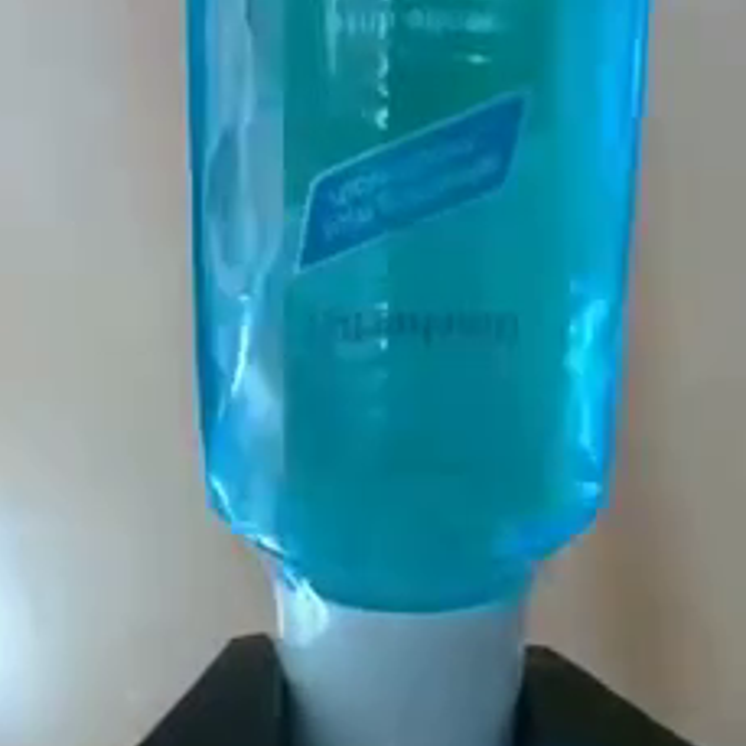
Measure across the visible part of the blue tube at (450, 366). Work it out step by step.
Real span ≈ 3.5 cm
Edges: (200, 366), (620, 366)
Span in pixels = 620 − 200 = 420 px
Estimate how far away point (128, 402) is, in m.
0.271
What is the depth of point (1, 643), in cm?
32.7
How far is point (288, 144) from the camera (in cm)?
7.9
